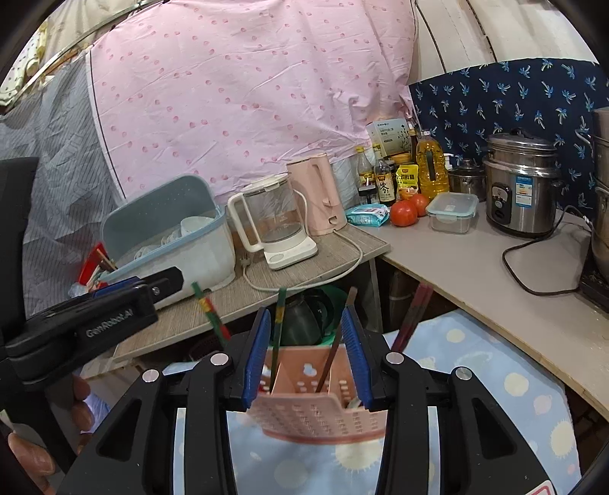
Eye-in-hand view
Which one is less deep in the scene, the holder near 316,411 or the spot at 438,403?
(A) the spot at 438,403
(B) the holder near 316,411
A

what's the gap in depth from the spot at 419,363 to the spot at 210,133
(A) 541 millimetres
(B) 341 millimetres
B

What's the depth to the spot at 286,374?
(A) 151 millimetres
(B) 275 millimetres
B

